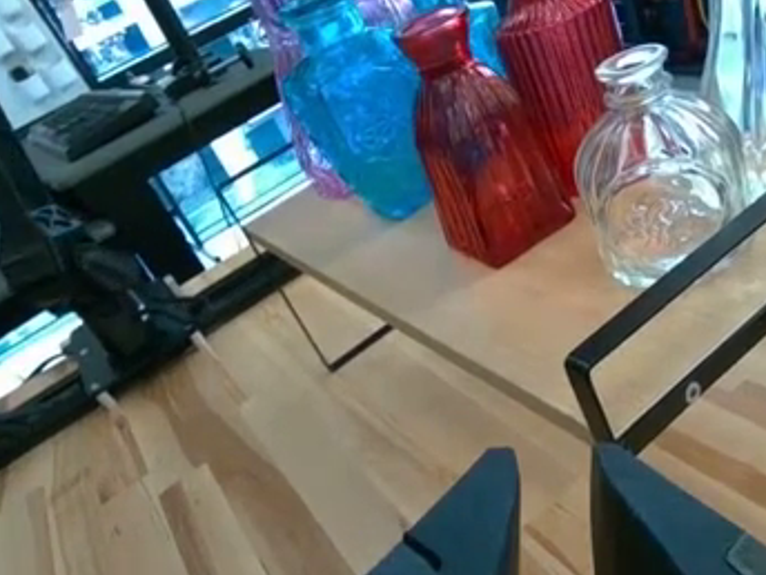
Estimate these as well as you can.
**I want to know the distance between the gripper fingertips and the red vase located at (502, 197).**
Estimated at 24.6 cm.

